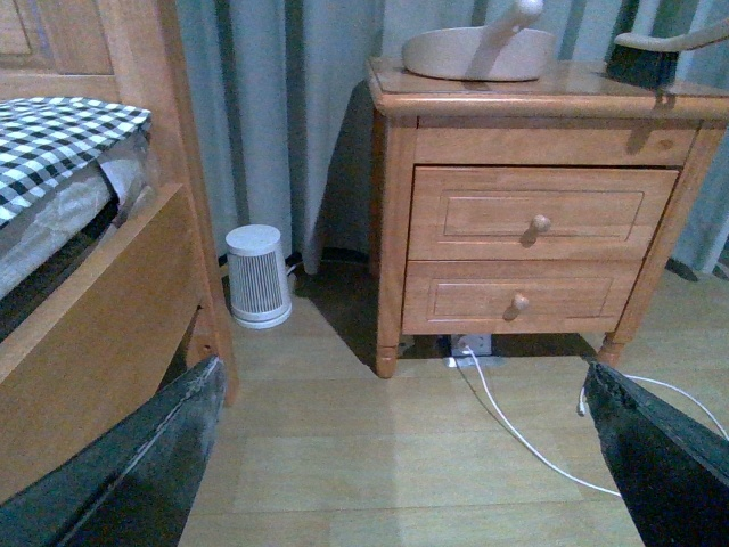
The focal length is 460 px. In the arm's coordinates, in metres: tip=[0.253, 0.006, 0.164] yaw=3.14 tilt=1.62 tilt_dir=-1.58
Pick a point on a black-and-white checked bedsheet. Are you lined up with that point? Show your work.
Black-and-white checked bedsheet: pixel (51, 136)
Where the gripper would land if it went straight down: below the picture
Offset right in the picture ≈ -0.281 m
Offset up in the picture ≈ 0.329 m
Picture right, in the arm's axes = (cos(yaw), sin(yaw)) = (cos(3.14), sin(3.14)) = (-1.000, 0.002)
Picture up, in the arm's axes = (-sin(yaw), cos(yaw)) = (-0.002, -1.000)
Move = offset right * picture right + offset up * picture up = -0.281 * (-1.000, 0.002) + 0.329 * (-0.002, -1.000) = (0.280, -0.330) m
New position = tip + move = (0.253, 0.006) + (0.280, -0.330) = (0.533, -0.324) m
Length of the move = sqrt(0.280^2 + (-0.330)^2) = 0.433 m
Lined up (within 0.02 m)? 0.433 >= 0.02, so no
